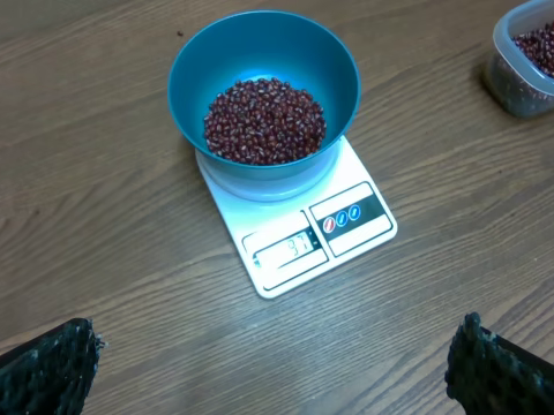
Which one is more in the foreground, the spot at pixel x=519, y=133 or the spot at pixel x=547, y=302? The spot at pixel x=547, y=302.
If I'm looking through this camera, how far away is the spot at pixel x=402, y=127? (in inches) 16.9 inches.
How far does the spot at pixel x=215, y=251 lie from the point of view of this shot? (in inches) 14.8 inches.
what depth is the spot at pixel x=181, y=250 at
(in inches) 14.8 inches.
